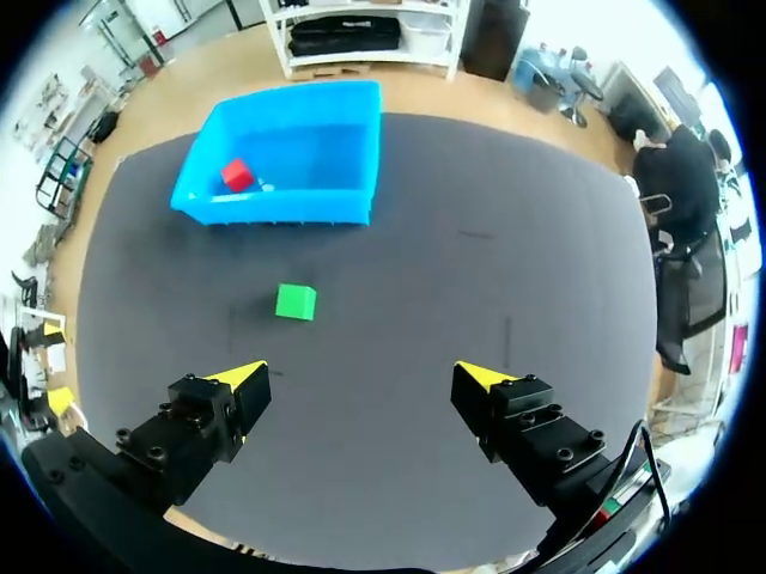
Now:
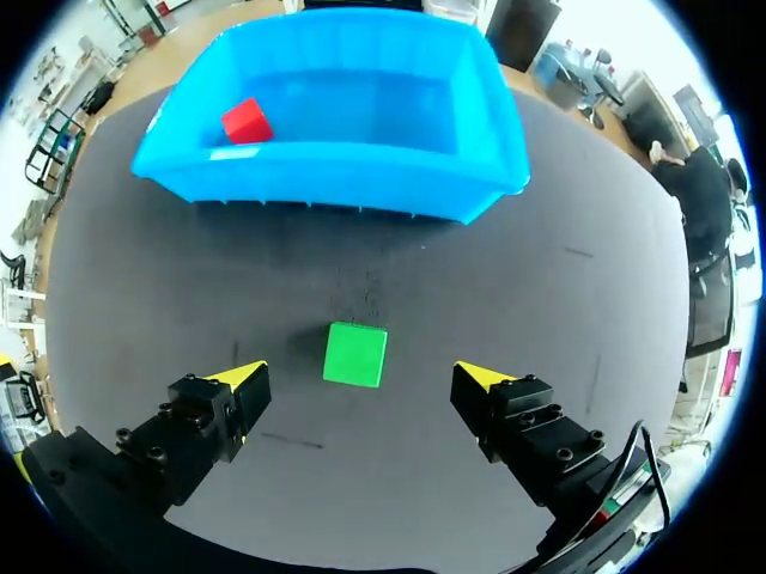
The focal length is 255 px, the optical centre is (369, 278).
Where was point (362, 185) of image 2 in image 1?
[297, 210]
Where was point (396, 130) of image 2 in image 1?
[330, 169]
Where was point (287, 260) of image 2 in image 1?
[265, 257]
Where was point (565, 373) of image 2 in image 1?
[471, 329]
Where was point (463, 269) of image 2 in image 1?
[370, 254]
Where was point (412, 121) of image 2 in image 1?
[341, 160]
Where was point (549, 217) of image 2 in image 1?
[446, 210]
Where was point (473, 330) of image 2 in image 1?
[378, 293]
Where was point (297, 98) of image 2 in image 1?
[269, 152]
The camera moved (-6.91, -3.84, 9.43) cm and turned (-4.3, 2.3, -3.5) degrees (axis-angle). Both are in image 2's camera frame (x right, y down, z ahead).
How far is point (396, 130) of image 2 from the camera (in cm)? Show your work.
In image 1: (330, 169)
Lens distortion: too large to triangulate
Depth ≈ 17.0 cm
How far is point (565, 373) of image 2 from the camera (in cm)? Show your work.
In image 1: (471, 329)
Lens distortion: too large to triangulate
Depth ≈ 14.8 cm
